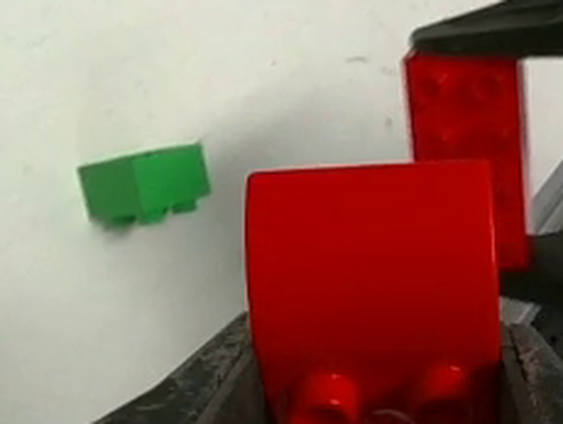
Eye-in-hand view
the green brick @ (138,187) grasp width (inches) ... 0.9
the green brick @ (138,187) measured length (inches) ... 1.7
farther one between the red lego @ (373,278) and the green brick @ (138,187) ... green brick
